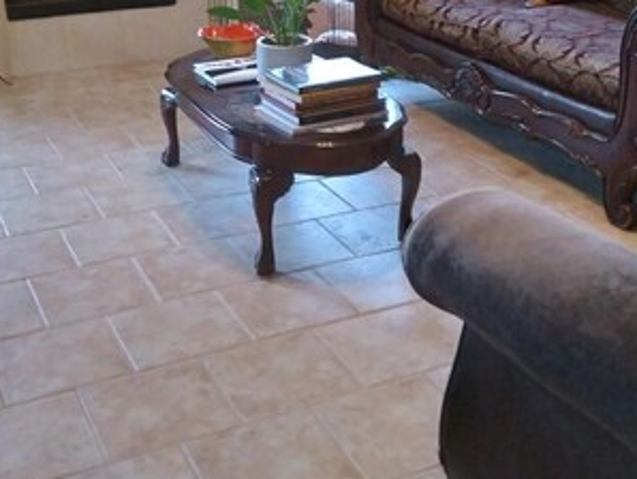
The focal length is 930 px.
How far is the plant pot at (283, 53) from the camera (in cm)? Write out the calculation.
Edges: (255, 57), (312, 44)
Real size ≈ 17.9 cm
Size in the image = √((312 − 255)² + (57 − 44)²) = 58 px
Distance from the camera = focal length × real size ÷ size in the image = 930 × 17.9 ÷ 58 = 287.0 cm
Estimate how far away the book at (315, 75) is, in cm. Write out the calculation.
Edges: (262, 84), (380, 70)
Real size ≈ 34.7 cm
Size in the image = √((380 − 262)² + (84 − 70)²) = 119 px
Distance from the camera = focal length × real size ÷ size in the image = 930 × 34.7 ÷ 119 = 271.2 cm
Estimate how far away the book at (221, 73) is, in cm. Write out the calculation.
Edges: (194, 76), (259, 71)
Real size ≈ 21.6 cm
Size in the image = √((259 − 194)² + (76 − 71)²) = 65 px
Distance from the camera = focal length × real size ÷ size in the image = 930 × 21.6 ÷ 65 = 309.0 cm
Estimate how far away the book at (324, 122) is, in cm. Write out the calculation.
Edges: (255, 111), (384, 113)
Real size ≈ 37.7 cm
Size in the image = √((384 − 255)² + (113 − 111)²) = 129 px
Distance from the camera = focal length × real size ÷ size in the image = 930 × 37.7 ÷ 129 = 271.8 cm
